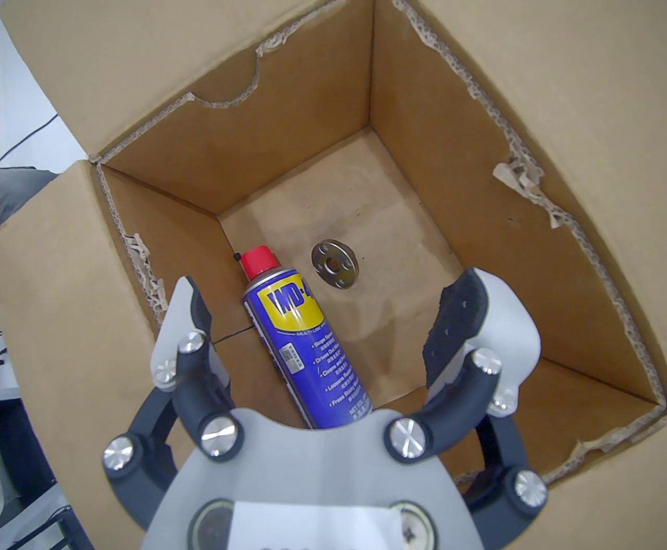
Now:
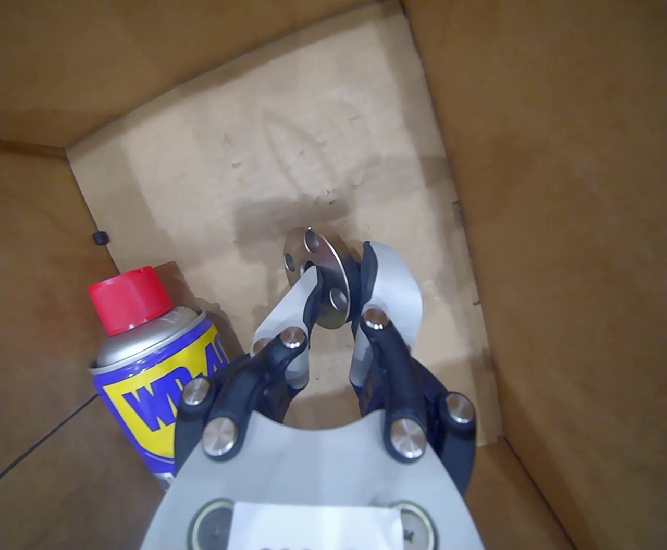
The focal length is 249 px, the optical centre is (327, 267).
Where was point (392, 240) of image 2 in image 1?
[393, 227]
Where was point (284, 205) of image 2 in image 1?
[335, 221]
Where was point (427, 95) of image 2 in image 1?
[392, 160]
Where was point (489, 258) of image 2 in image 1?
[441, 219]
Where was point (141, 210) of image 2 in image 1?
[261, 238]
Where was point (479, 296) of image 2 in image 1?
[450, 247]
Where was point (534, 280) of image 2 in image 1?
[454, 213]
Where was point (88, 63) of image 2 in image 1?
[253, 169]
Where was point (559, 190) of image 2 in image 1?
[439, 172]
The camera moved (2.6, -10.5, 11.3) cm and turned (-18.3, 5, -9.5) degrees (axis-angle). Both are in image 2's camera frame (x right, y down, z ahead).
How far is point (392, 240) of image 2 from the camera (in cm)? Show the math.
Same point in image 1: (393, 227)
Lens distortion: small
Without the rotation = (393, 227) rotated by (18.3, -5, 9.5) degrees = (389, 151)
Shift in y = 151 - 240 = -89 px
Pixels from centre = 151 - 267 = -116 px
Depth = (focal length * move down - pixels from centre * move ahead) / shift = (249 * (-10.5) - (-116) * 11.3) / (-89) = (-2614.5 - (-1310.8)) / (-89) = -1303.7 / (-89) = 14.6 cm
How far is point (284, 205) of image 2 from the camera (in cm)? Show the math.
Same point in image 1: (335, 221)
Lens distortion: small
Without the rotation = (335, 221) rotated by (18.3, -5, 9.5) degrees = (328, 131)
Shift in y = 131 - 205 = -74 px
Pixels from centre = 131 - 267 = -136 px
Depth = (focal length * move down - pixels from centre * move ahead) / shift = (249 * (-10.5) - (-136) * 11.3) / (-74) = (-2614.5 - (-1536.8)) / (-74) = -1077.7 / (-74) = 14.6 cm
